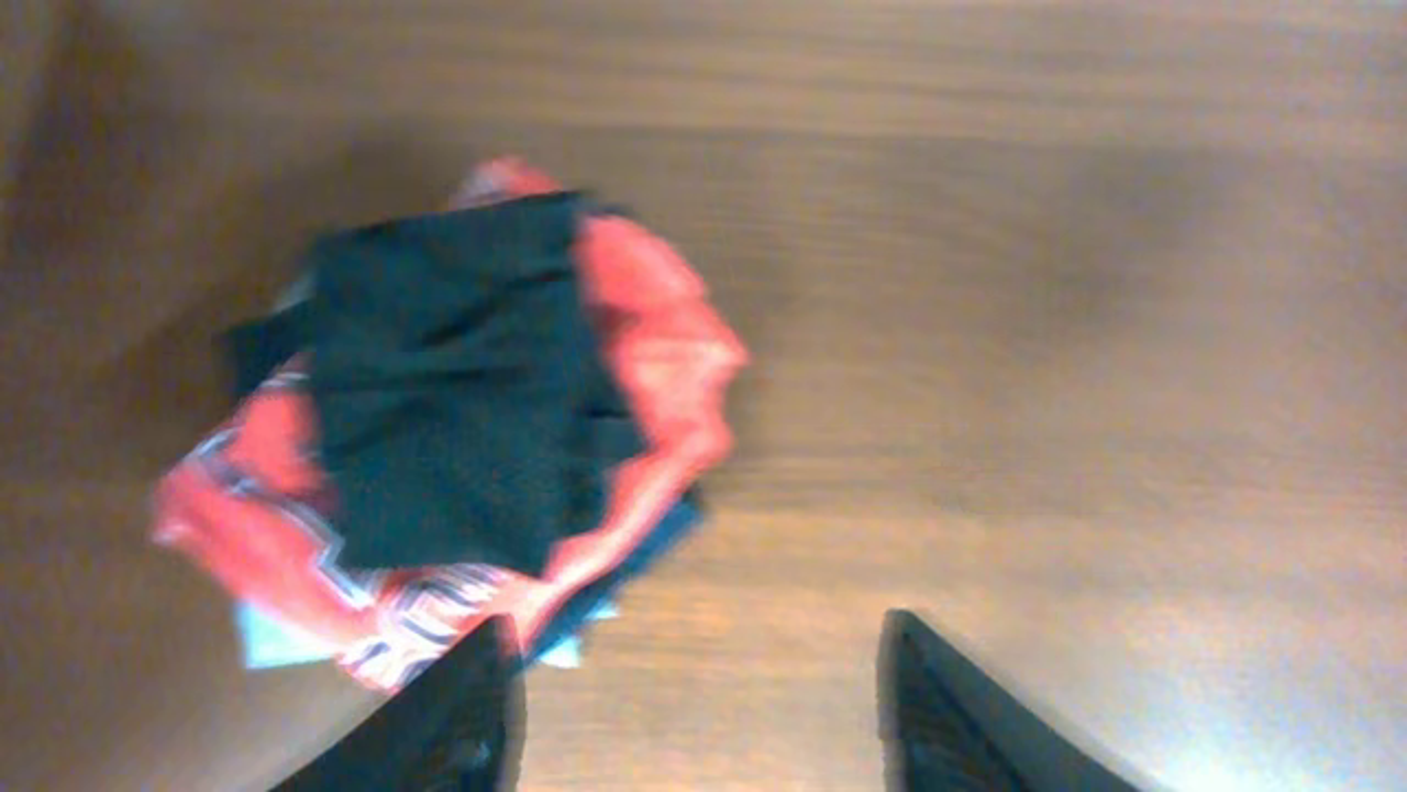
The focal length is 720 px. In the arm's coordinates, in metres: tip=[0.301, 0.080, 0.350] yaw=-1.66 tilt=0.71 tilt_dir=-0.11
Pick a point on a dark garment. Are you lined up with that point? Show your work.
Dark garment: at (475, 427)
Going straight down, the gripper lands at: (690, 595)
Gap right in the picture ≈ -0.096 m
Gap up in the picture ≈ 0.074 m
Picture right, in the arm's axes = (cos(yaw), sin(yaw)) = (cos(-1.66), sin(-1.66)) = (-0.089, -0.996)
Picture up, in the arm's axes = (-sin(yaw), cos(yaw)) = (0.996, -0.089)
Move = gap right × picture right + gap up × picture up = -0.096 × (-0.089, -0.996) + 0.074 × (0.996, -0.089) = (0.082, 0.089) m
New position = tip + move = (0.301, 0.080) + (0.082, 0.089) = (0.383, 0.169) m
Distance to move = √(0.082² + 0.089²) = 0.121 m
Lined up (within 0.02 m)? 0.121 ≥ 0.02, so no
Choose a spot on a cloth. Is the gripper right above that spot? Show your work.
Cloth: at (247, 496)
Going straight down, the gripper lands at: (690, 595)
Gap right in the picture ≈ -0.203 m
Gap up in the picture ≈ 0.044 m
Picture right, in the arm's axes = (cos(yaw), sin(yaw)) = (cos(-1.66), sin(-1.66)) = (-0.089, -0.996)
Picture up, in the arm's axes = (-sin(yaw), cos(yaw)) = (0.996, -0.089)
Move = gap right × picture right + gap up × picture up = -0.203 × (-0.089, -0.996) + 0.044 × (0.996, -0.089) = (0.062, 0.198) m
New position = tip + move = (0.301, 0.080) + (0.062, 0.198) = (0.363, 0.278) m
Distance to move = √(0.062² + 0.198²) = 0.207 m
Lined up (within 0.02 m)? 0.207 ≥ 0.02, so no
